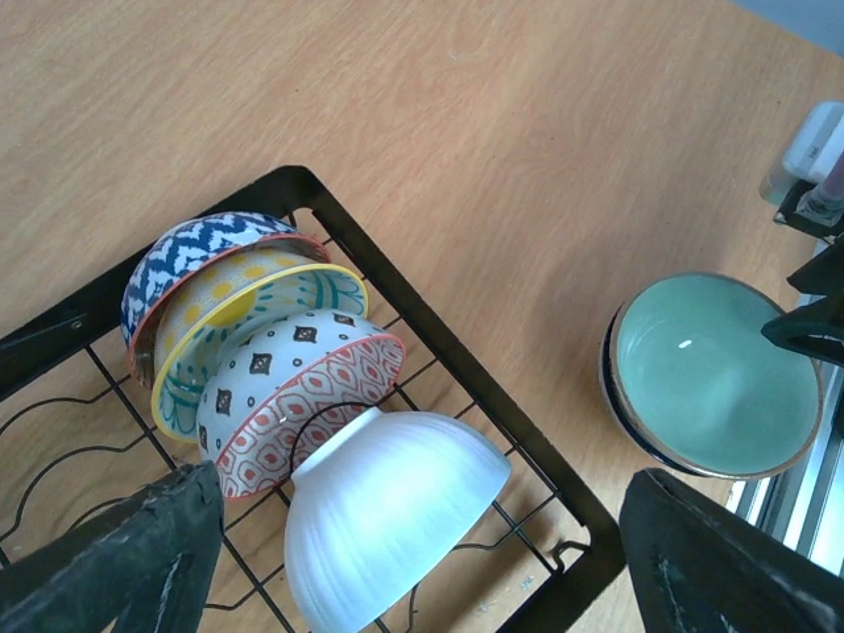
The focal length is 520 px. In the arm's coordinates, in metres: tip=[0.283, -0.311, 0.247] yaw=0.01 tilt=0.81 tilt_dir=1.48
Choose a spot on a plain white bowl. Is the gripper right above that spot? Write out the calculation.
Plain white bowl: pixel (391, 493)
Where the gripper would land: (390, 498)
Gap right in the image ≈ 0.000 m
Gap up in the image ≈ 0.001 m
Image right, in the arm's axes = (cos(yaw), sin(yaw)) = (cos(0.01), sin(0.01)) = (1.000, 0.010)
Image up, in the arm's axes = (-sin(yaw), cos(yaw)) = (-0.010, 1.000)
Move = gap right × image right + gap up × image up = 0.000 × (1.000, 0.010) + 0.001 × (-0.010, 1.000) = (0.000, 0.001) m
New position = tip + move = (0.283, -0.311) + (0.000, 0.001) = (0.283, -0.310) m
Distance to move = √(0.000² + 0.001²) = 0.001 m
Lined up (within 0.02 m)? 0.001 < 0.02, so yes
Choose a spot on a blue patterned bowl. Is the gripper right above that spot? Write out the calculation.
Blue patterned bowl: pixel (191, 244)
Where the gripper would land: (390, 498)
Gap right in the image ≈ -0.093 m
Gap up in the image ≈ 0.106 m
Image right, in the arm's axes = (cos(yaw), sin(yaw)) = (cos(0.01), sin(0.01)) = (1.000, 0.010)
Image up, in the arm's axes = (-sin(yaw), cos(yaw)) = (-0.010, 1.000)
Move = gap right × image right + gap up × image up = -0.093 × (1.000, 0.010) + 0.106 × (-0.010, 1.000) = (-0.094, 0.105) m
New position = tip + move = (0.283, -0.311) + (-0.094, 0.105) = (0.189, -0.206) m
Distance to move = √((-0.094)² + 0.105²) = 0.141 m
Lined up (within 0.02 m)? 0.141 ≥ 0.02, so no
